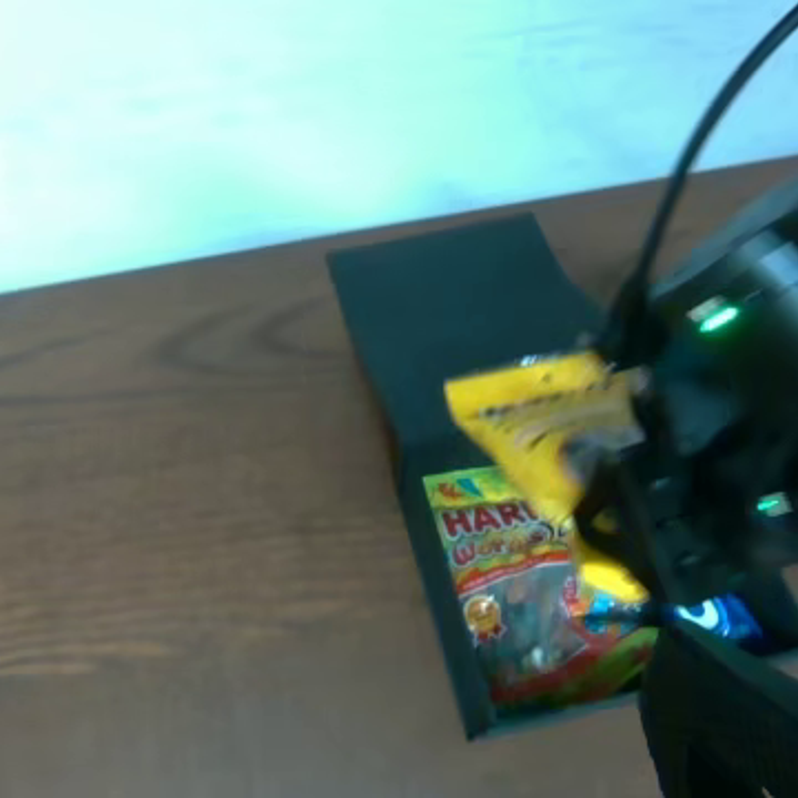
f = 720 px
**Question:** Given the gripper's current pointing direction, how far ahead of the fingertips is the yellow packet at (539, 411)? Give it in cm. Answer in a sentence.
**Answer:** The yellow packet at (539, 411) is 21.2 cm ahead.

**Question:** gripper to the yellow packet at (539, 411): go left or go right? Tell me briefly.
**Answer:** Should be right.

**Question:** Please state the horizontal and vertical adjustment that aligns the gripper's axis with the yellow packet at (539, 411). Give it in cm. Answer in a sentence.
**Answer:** Move the gripper 10.3 cm right and 7.2 cm down.

